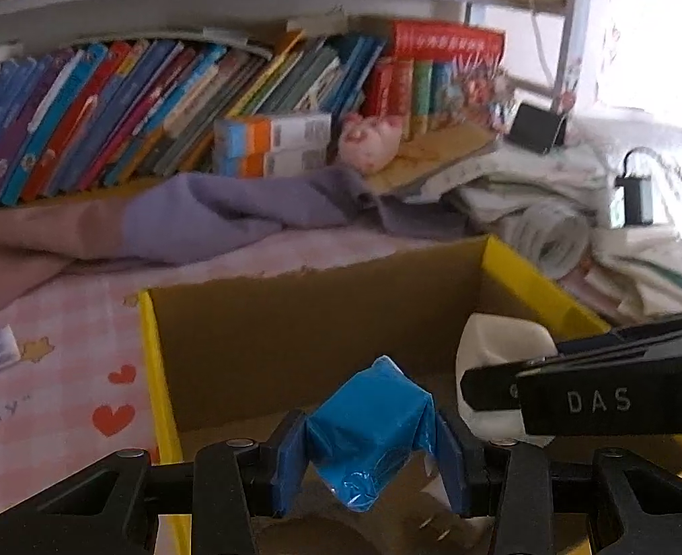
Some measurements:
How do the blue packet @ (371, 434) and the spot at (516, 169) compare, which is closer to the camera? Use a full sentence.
In the comparison between the blue packet @ (371, 434) and the spot at (516, 169), the closer to the camera is the blue packet @ (371, 434).
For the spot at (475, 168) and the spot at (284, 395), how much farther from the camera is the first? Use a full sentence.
Relative to the camera, the spot at (475, 168) is deeper than the spot at (284, 395) by 0.243 m.
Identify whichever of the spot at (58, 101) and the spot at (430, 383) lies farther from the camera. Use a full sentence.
Of the pair the spot at (58, 101) and the spot at (430, 383), the one farther out is the spot at (58, 101).
